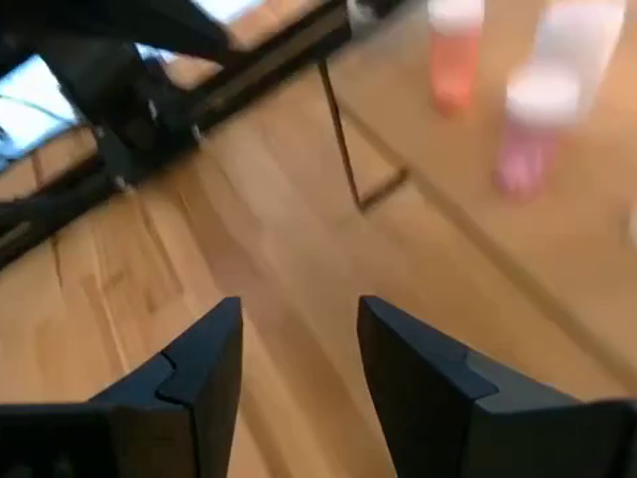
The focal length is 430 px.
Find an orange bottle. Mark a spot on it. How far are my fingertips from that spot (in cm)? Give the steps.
Where the fingertips would meet: at (307, 313), depth ≈ 10.9 cm
Orange bottle: at (457, 59), depth ≈ 22.7 cm
Forward = object depth - fingertip depth = 22.7 - 10.9 = 11.8 cm
Right of the fingertips ≈ 9.1 cm
Down from the fingertips ≈ -11.5 cm
Total distance = √(forward² + right² + down²) = √(11.8² + 9.1² + (-11.5)²) = 18.8 cm
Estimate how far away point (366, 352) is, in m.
0.098
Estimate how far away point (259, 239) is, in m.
0.436
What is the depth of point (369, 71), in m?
0.295
